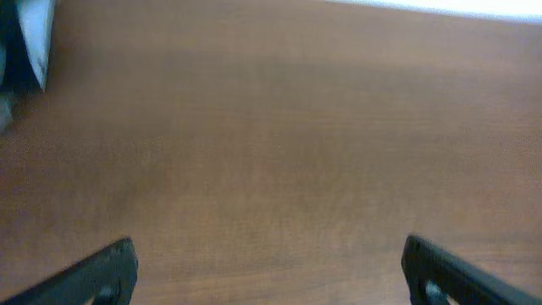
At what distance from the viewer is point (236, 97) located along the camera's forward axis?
29.2 cm

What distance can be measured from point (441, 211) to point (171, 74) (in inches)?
12.15

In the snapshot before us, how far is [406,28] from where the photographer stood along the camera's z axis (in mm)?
386

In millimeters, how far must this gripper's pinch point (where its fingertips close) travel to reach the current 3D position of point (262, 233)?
142

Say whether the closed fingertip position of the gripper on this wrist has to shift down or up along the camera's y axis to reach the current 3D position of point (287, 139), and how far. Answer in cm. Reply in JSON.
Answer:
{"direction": "up", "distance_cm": 4.8}

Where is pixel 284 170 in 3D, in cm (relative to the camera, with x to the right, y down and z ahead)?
(1.2, 1.7, 26.2)

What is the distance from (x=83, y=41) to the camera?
29.6 centimetres

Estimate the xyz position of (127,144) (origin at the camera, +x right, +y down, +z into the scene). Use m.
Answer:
(-0.133, -0.008, 0.251)

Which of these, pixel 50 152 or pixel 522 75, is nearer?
pixel 50 152

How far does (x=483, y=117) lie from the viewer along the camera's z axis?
0.33 metres

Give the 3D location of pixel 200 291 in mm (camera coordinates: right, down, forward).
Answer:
(-55, 105, 207)

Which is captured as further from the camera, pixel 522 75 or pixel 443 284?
pixel 522 75

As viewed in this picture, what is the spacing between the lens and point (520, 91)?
361 millimetres

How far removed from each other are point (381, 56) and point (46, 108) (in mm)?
376

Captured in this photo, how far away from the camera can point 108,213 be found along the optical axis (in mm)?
222

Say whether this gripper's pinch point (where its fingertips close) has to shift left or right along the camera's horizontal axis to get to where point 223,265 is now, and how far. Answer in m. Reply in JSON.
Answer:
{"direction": "left", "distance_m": 0.038}

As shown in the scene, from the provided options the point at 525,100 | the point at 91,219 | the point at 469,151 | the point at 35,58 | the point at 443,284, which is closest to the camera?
the point at 443,284

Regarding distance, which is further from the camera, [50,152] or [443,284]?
[50,152]

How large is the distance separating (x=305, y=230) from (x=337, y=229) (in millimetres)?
29

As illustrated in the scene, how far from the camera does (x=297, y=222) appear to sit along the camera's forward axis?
0.24 meters

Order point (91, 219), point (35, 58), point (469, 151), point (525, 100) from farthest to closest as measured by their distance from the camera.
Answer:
1. point (525, 100)
2. point (469, 151)
3. point (35, 58)
4. point (91, 219)

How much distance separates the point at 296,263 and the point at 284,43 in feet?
0.82

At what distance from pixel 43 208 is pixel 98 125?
0.08 meters

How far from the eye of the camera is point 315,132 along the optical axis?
286 mm

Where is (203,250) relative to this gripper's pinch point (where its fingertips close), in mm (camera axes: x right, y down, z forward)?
(-54, 44, 125)

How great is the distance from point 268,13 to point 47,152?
0.29 meters

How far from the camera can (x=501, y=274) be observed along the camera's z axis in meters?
0.25
